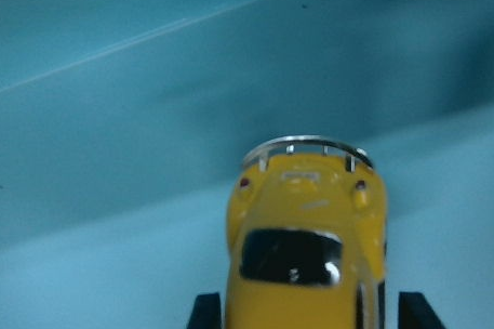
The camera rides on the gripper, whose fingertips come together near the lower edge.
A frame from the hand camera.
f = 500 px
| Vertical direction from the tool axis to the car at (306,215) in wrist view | Up. |
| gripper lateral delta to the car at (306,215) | Left 0.1 inches. |
